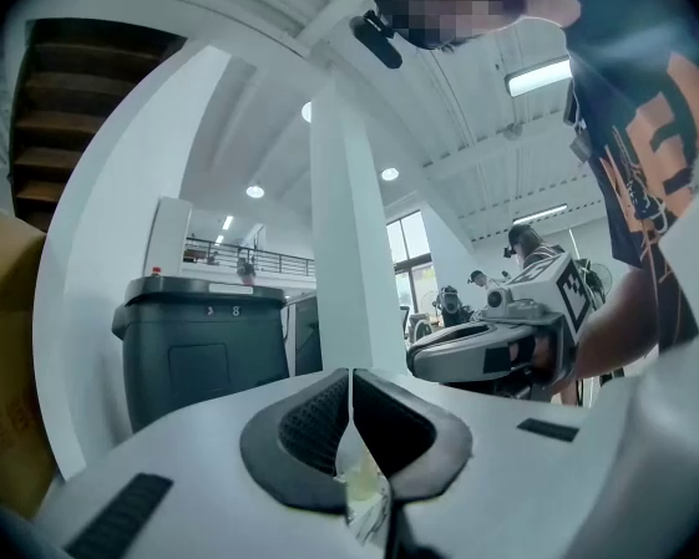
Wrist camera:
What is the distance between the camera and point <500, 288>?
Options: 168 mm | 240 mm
168 mm
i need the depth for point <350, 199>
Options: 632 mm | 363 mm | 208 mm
632 mm
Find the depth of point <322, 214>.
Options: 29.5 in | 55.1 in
29.5 in
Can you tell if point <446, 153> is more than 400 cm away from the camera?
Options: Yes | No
No
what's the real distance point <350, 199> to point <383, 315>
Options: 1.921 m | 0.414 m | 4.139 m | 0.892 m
0.414 m
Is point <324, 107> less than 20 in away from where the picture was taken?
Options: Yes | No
No
